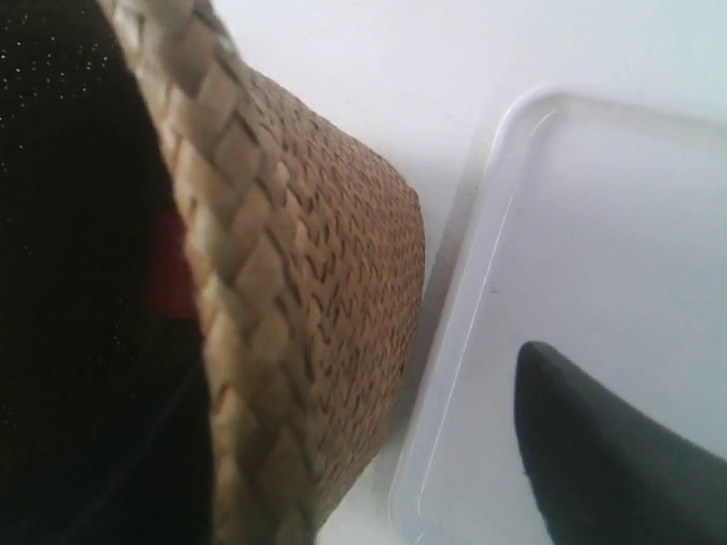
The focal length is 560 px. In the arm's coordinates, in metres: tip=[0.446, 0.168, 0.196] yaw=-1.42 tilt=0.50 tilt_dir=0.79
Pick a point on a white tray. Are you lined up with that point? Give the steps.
White tray: at (594, 254)
Where the gripper would land: (466, 327)
Error right in the picture: about 0.063 m
Error up in the picture: about 0.039 m
Picture right, in the arm's axes = (cos(yaw), sin(yaw)) = (cos(-1.42), sin(-1.42)) = (0.150, -0.989)
Picture up, in the arm's axes = (-sin(yaw), cos(yaw)) = (0.989, 0.150)
Move = error right * picture right + error up * picture up = 0.063 * (0.150, -0.989) + 0.039 * (0.989, 0.150) = (0.048, -0.056) m
New position = tip + move = (0.446, 0.168) + (0.048, -0.056) = (0.494, 0.112) m
Distance to move = sqrt(0.048^2 + (-0.056)^2) = 0.074 m
Lined up (within 0.02 m)? 0.074 >= 0.02, so no
